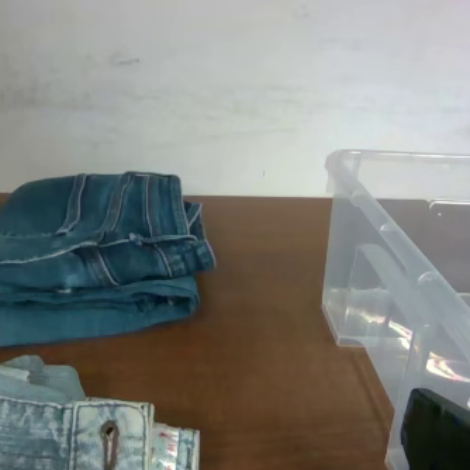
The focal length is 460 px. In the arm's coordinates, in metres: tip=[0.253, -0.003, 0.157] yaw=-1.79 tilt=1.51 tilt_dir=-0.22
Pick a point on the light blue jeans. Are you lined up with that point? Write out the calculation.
Light blue jeans: pixel (33, 422)
Where the gripper would land if it went straight down: below the image
Error right in the image ≈ -0.074 m
Error up in the image ≈ 0.099 m
Image right, in the arm's axes = (cos(yaw), sin(yaw)) = (cos(-1.79), sin(-1.79)) = (-0.217, -0.976)
Image up, in the arm's axes = (-sin(yaw), cos(yaw)) = (0.976, -0.217)
Move = error right · image right + error up · image up = -0.074 · (-0.217, -0.976) + 0.099 · (0.976, -0.217) = (0.113, 0.051) m
Goal = tip + move = (0.253, -0.003) + (0.113, 0.051) = (0.366, 0.048) m
Length of the move = √(0.113² + 0.051²) = 0.124 m
Lined up (within 0.02 m)? 0.124 ≥ 0.02, so no
